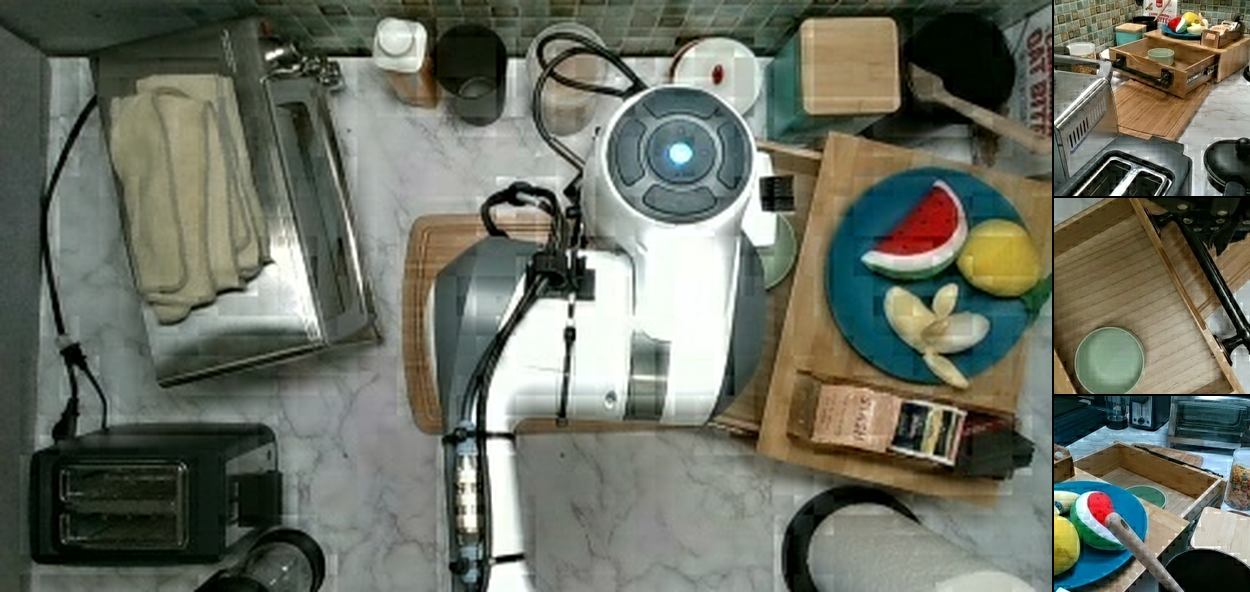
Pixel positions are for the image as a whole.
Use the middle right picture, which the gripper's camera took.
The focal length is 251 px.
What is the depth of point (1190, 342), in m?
0.454
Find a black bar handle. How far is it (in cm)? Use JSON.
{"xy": [1221, 287], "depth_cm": 39.7}
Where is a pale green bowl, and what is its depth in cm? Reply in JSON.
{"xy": [1110, 360], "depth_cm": 45.1}
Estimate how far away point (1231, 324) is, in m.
0.477
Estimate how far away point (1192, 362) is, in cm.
45.1
